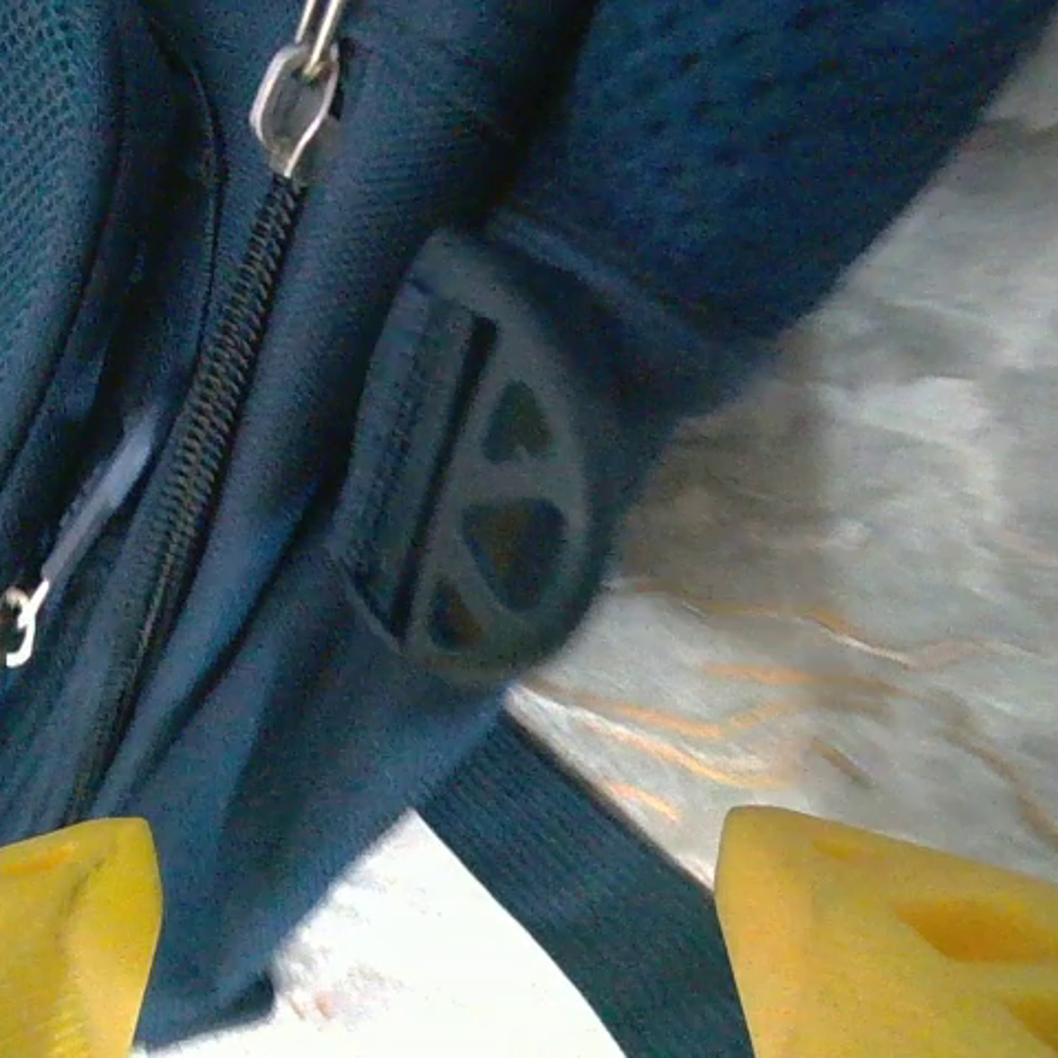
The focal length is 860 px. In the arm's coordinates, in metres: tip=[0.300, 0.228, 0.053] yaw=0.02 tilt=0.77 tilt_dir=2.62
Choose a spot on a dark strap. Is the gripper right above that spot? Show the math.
Dark strap: at (602, 915)
Where the gripper would land: (598, 766)
Error right in the picture ≈ 0.001 m
Error up in the picture ≈ -0.022 m
Picture right, in the arm's axes = (cos(yaw), sin(yaw)) = (cos(0.02), sin(0.02)) = (1.000, 0.020)
Picture up, in the arm's axes = (-sin(yaw), cos(yaw)) = (-0.020, 1.000)
Move = error right × picture right + error up × picture up = 0.001 × (1.000, 0.020) + (-0.022) × (-0.020, 1.000) = (0.001, -0.022) m
New position = tip + move = (0.300, 0.228) + (0.001, -0.022) = (0.301, 0.206) m
Distance to move = √(0.001² + (-0.022)²) = 0.022 m
Lined up (within 0.02 m)? 0.022 ≥ 0.02, so no
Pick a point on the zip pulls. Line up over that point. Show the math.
Zip pulls: at (298, 89)
Where the gripper would land: (598, 766)
Error right in the picture ≈ -0.005 m
Error up in the picture ≈ 0.078 m
Picture right, in the arm's axes = (cos(yaw), sin(yaw)) = (cos(0.02), sin(0.02)) = (1.000, 0.020)
Picture up, in the arm's axes = (-sin(yaw), cos(yaw)) = (-0.020, 1.000)
Move = error right × picture right + error up × picture up = -0.005 × (1.000, 0.020) + 0.078 × (-0.020, 1.000) = (-0.007, 0.078) m
New position = tip + move = (0.300, 0.228) + (-0.007, 0.078) = (0.293, 0.306) m
Distance to move = √((-0.007)² + 0.078²) = 0.078 m
Lined up already (within 0.02 m)? 0.078 ≥ 0.02, so no
